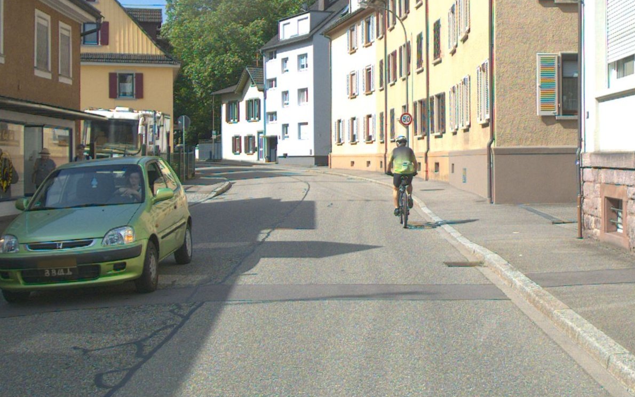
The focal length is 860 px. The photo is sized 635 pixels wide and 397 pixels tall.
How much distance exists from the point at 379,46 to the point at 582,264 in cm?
4031

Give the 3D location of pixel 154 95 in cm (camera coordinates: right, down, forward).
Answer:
(-887, -537, 4728)

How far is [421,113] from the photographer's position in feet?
129

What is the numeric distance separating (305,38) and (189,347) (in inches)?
2623

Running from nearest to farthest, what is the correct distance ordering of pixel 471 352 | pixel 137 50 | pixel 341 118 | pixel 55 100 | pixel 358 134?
pixel 471 352
pixel 55 100
pixel 137 50
pixel 358 134
pixel 341 118

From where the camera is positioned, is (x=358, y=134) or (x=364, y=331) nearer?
(x=364, y=331)

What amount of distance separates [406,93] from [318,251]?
2986cm

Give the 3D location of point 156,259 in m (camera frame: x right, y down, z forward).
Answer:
(-1.80, 0.64, 9.79)

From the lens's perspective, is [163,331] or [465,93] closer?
[163,331]

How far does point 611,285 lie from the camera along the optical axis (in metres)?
8.64

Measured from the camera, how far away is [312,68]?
7222 cm

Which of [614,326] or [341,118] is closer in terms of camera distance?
[614,326]

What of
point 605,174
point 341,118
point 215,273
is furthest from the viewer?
point 341,118

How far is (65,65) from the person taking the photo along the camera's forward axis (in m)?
23.7

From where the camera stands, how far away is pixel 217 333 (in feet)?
24.1

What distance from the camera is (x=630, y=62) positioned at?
487 inches

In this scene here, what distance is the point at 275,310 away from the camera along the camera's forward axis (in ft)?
27.7

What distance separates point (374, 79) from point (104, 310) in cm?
4355

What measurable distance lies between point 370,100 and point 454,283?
141ft

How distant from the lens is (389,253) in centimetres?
1286

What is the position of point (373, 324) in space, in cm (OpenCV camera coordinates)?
(50, 106, 769)

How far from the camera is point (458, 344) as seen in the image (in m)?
7.01

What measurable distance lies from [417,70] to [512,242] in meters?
26.4
